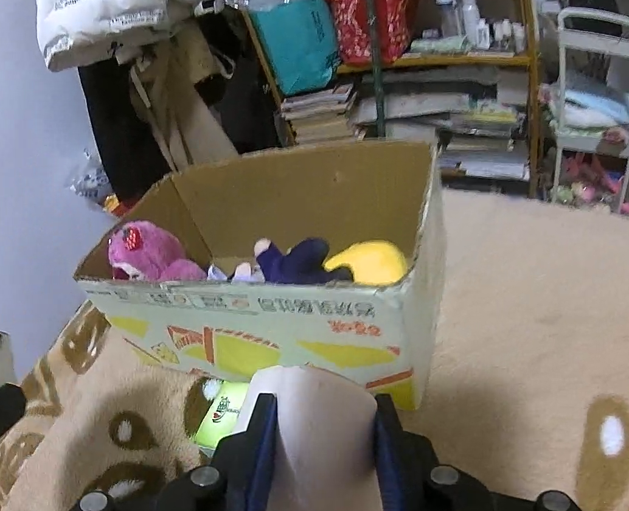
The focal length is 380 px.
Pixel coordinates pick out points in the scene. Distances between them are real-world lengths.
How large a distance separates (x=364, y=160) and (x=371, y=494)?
0.227m

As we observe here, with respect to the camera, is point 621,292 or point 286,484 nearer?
point 286,484

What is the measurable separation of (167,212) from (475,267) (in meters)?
0.283

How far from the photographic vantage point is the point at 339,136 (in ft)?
3.316

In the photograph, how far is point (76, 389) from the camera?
1.082 feet

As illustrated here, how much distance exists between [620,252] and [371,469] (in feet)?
1.066

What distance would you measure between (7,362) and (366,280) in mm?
221

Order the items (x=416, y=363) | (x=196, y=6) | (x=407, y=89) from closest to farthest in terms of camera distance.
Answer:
(x=416, y=363), (x=196, y=6), (x=407, y=89)

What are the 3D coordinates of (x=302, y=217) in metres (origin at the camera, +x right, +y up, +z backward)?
(-0.011, 0.033, -0.323)

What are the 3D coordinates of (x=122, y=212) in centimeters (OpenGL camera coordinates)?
(-59.6, 15.0, -106.3)

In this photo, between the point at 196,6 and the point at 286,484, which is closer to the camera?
the point at 286,484

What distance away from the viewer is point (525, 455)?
0.176 meters

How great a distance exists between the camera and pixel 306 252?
19.6cm

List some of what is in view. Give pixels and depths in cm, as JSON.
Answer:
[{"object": "dark purple doll", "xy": [295, 264], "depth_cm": 19.7}, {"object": "pale pink roll-shaped soft toy", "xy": [326, 453], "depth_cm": 9.0}, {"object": "pink plush", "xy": [149, 258], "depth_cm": 25.9}, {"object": "white cart", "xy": [600, 106], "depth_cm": 59.0}, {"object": "yellow plush", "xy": [375, 264], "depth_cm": 24.3}]

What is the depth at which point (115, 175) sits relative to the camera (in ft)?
3.187

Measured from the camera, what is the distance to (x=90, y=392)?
0.312 metres

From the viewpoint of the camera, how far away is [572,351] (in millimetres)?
215

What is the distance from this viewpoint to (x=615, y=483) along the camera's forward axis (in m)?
0.138
